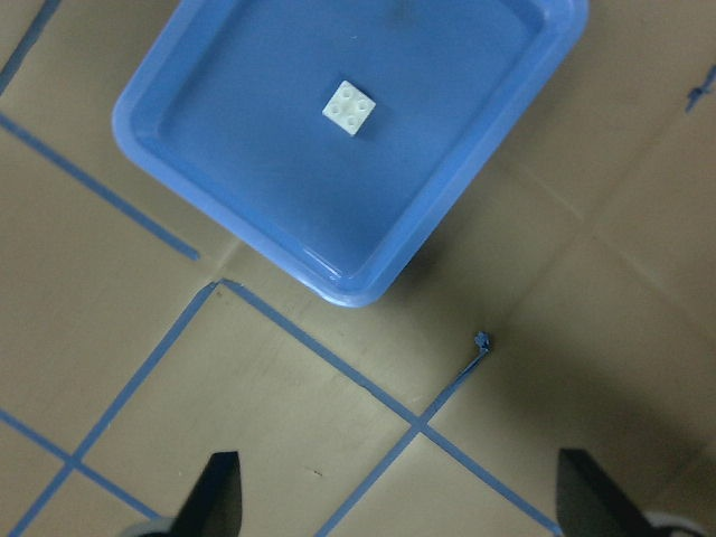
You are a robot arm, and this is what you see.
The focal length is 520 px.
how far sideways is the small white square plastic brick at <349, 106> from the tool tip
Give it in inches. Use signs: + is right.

-0.9

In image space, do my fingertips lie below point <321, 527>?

no

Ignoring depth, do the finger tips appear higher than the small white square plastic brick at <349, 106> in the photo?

no

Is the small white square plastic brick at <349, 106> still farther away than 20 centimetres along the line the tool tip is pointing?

yes

